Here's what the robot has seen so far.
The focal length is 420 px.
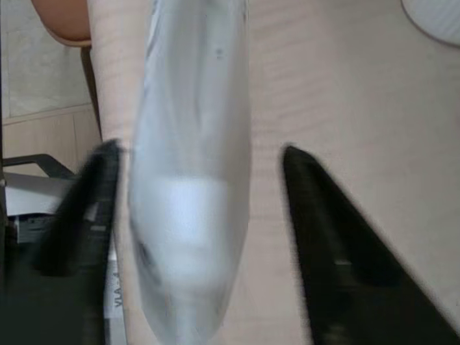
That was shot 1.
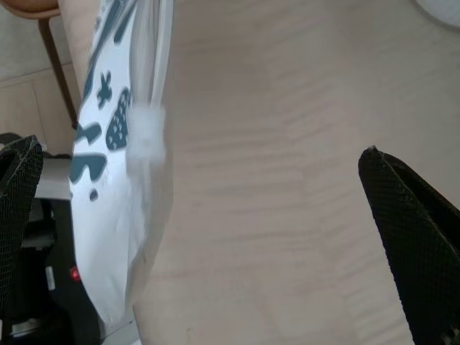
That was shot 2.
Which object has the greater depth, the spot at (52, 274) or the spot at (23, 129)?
the spot at (23, 129)
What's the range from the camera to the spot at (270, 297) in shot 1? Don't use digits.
two hundred sixty-seven millimetres
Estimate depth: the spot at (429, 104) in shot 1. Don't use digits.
three hundred thirty millimetres
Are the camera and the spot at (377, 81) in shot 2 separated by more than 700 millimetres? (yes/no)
no
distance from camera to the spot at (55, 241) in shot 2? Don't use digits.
seven hundred eighty-eight millimetres
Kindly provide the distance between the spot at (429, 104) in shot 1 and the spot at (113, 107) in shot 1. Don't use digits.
two hundred thirty-six millimetres
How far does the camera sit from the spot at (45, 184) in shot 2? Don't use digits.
seven hundred seventy-eight millimetres
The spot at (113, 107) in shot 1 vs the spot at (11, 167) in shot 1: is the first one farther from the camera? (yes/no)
no
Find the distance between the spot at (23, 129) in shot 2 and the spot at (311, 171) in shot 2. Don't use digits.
nine hundred eighty-four millimetres
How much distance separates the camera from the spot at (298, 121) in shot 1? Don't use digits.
three hundred seventeen millimetres
